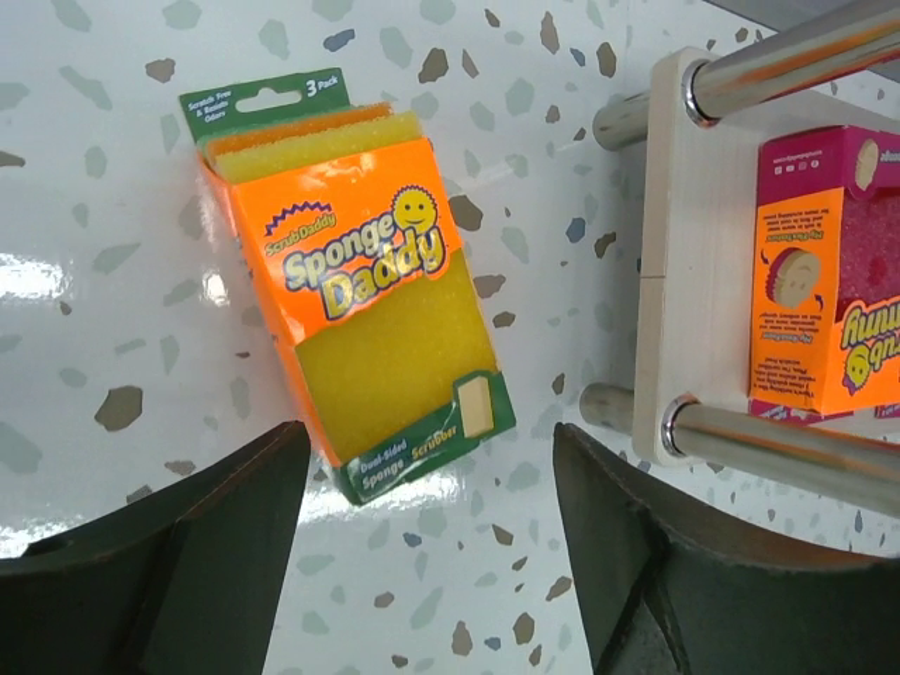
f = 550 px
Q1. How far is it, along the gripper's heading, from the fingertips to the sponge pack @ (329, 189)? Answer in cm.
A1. Approximately 7.4cm.

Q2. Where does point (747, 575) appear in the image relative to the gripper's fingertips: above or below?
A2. Point (747, 575) appears below the gripper's fingertips in the image.

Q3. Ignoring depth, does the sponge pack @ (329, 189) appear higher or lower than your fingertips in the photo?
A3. In the photo, the sponge pack @ (329, 189) appears higher than the fingertips.

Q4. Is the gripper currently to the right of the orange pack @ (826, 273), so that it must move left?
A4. no

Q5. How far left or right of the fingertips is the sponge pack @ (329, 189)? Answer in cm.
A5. Just about 3.3cm to the left.

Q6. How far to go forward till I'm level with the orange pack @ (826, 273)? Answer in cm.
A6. About 10.8cm along the axis.

